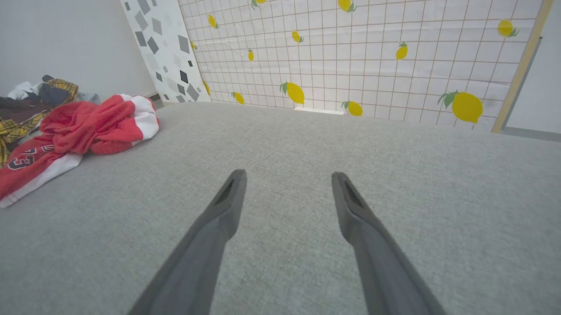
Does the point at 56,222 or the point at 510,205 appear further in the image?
the point at 56,222

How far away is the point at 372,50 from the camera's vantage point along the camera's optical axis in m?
0.675

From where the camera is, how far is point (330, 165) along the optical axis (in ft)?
0.697

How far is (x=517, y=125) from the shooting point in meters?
0.689

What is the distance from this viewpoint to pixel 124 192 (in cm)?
22.3

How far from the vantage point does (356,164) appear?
0.208 metres

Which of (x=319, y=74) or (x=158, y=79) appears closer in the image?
(x=319, y=74)

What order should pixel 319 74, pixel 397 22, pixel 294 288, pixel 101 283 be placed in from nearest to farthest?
pixel 294 288
pixel 101 283
pixel 397 22
pixel 319 74

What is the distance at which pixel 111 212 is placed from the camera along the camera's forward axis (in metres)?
0.200

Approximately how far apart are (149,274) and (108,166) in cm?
20.0

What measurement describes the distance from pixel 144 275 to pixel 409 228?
7.11 inches

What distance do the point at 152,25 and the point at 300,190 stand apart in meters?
1.405

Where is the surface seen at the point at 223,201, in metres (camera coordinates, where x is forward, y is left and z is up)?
(0.090, 0.024, -0.019)

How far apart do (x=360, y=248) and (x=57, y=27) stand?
6.646 feet

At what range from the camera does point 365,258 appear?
0.070m

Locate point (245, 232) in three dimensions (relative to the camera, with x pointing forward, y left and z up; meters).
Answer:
(0.159, 0.026, -0.055)

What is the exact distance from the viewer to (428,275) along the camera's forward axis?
118 millimetres
